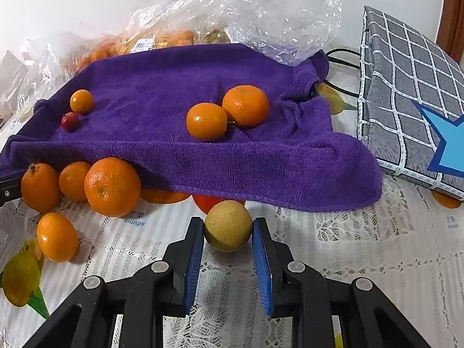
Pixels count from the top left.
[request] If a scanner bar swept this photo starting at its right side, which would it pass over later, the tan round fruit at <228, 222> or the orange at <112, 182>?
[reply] the orange
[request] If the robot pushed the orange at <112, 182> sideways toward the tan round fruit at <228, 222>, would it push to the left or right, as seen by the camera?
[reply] right
